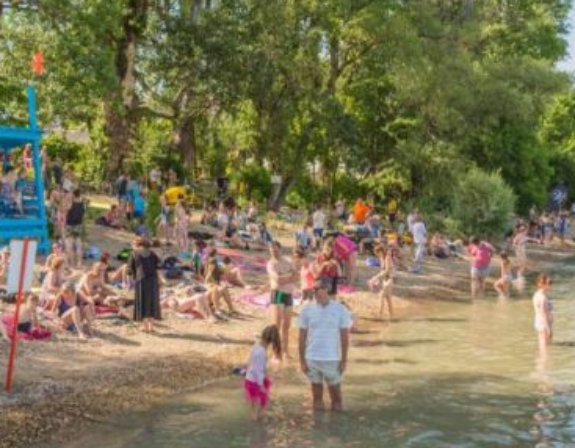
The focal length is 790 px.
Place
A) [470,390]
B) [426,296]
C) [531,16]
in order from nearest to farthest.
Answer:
[470,390] → [426,296] → [531,16]

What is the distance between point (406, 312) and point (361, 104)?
69.8 feet

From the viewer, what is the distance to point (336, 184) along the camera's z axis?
132 ft

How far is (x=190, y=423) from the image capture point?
35.2ft

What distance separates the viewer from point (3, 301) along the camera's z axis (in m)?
15.2

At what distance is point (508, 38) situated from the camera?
47001mm

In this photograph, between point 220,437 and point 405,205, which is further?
point 405,205

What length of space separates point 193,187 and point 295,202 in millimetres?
6103

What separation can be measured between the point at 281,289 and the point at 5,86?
43.1 ft

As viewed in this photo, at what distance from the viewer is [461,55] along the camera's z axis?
38.1m

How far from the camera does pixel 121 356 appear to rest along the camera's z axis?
44.6 ft

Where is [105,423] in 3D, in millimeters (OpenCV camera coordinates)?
(-2439, 2679, 10675)

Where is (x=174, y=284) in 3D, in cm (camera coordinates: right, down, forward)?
(-273, 146, 1917)

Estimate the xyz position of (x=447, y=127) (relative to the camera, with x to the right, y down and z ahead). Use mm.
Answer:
(7923, -4783, 38808)

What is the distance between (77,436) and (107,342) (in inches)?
167

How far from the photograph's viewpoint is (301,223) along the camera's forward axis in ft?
105

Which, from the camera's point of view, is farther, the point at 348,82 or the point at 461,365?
the point at 348,82

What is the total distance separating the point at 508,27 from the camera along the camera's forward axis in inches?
1834

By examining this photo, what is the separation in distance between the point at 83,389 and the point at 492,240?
28.1 m

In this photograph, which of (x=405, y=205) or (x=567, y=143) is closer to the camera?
(x=405, y=205)

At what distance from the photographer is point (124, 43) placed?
3117 cm

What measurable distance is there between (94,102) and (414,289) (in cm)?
1412

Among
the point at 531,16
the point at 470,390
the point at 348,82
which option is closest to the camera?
the point at 470,390
